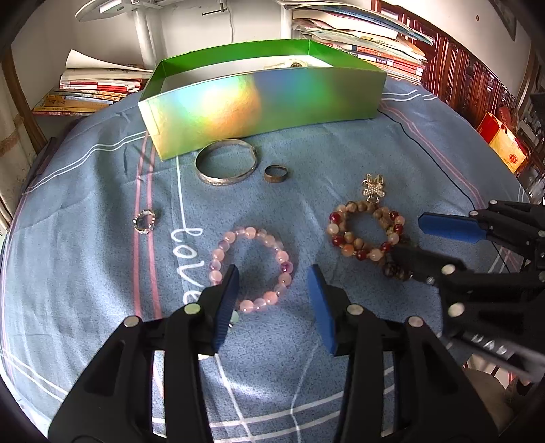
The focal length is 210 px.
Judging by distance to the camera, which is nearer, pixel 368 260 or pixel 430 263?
pixel 430 263

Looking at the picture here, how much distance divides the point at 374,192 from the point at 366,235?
0.125 ft

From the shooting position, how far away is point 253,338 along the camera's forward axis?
10.8cm

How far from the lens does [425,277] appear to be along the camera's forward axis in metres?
0.092

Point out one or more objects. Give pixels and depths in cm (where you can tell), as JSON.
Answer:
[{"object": "plain ring", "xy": [275, 173]}, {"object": "red-and-tan bead bracelet", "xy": [366, 232]}, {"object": "small gem ring", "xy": [145, 220]}, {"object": "red carton", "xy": [503, 143]}, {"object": "gold brooch", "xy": [373, 186], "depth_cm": 15.5}, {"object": "pink bead bracelet", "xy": [253, 269]}]

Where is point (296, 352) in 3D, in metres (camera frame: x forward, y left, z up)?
(0.103, -0.014, -0.079)

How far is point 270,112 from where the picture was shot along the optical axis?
194mm

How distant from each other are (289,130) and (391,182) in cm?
12.1

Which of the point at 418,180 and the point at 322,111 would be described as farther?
the point at 322,111

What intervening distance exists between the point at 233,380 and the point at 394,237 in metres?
0.142

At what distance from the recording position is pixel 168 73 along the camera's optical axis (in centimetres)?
25.9

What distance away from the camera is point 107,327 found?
0.331 ft

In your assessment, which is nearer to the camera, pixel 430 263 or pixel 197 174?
pixel 430 263

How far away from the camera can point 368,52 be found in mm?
302

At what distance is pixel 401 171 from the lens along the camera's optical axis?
18.6 centimetres

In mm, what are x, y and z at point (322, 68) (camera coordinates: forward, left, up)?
(164, -49, 145)

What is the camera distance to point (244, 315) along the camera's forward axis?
0.116m

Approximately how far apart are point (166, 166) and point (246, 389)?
205 mm
